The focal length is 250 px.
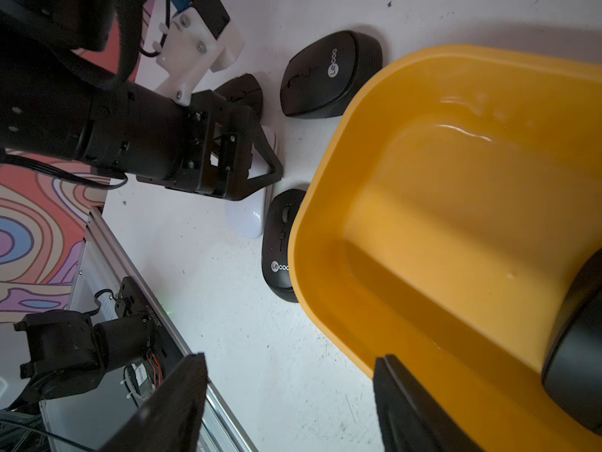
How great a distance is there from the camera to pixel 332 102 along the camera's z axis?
0.727 feet

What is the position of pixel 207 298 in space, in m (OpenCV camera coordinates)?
(-0.122, 0.088, 0.327)

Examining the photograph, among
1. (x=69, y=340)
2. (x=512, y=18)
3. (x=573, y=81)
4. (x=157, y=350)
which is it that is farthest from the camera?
(x=157, y=350)

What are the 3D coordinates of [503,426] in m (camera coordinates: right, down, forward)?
(0.113, 0.104, 0.143)

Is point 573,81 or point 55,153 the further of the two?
point 55,153

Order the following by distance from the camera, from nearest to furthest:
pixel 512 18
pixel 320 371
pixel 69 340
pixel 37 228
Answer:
pixel 512 18 → pixel 320 371 → pixel 69 340 → pixel 37 228

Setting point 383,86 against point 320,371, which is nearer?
point 383,86

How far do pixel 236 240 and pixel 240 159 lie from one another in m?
0.127

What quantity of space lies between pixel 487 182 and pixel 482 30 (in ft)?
0.330

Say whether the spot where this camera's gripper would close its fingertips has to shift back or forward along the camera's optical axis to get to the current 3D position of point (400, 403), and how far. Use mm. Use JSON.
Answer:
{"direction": "back", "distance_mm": 23}

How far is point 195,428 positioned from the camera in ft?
0.267

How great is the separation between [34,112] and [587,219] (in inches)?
12.01

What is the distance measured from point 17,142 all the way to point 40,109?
0.022 m

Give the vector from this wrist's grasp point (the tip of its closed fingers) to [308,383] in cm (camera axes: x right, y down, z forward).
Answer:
(0.8, 9.1, 15.0)

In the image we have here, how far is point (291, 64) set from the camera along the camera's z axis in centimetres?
24.3

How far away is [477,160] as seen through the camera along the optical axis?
6.99 inches

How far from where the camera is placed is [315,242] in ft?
0.667

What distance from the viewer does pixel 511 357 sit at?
0.164m

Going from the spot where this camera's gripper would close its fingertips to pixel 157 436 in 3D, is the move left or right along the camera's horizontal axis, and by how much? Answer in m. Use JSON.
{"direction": "left", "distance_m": 0.032}

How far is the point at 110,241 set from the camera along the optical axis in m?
0.477

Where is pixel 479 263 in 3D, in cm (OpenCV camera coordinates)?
(12.2, 2.4, 17.5)

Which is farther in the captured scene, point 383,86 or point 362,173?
point 362,173

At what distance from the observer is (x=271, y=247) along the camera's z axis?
235 mm

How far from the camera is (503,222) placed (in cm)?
16.9

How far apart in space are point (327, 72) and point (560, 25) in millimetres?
148

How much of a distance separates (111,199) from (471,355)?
0.587 meters

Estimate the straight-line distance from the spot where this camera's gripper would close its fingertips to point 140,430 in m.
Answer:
0.053
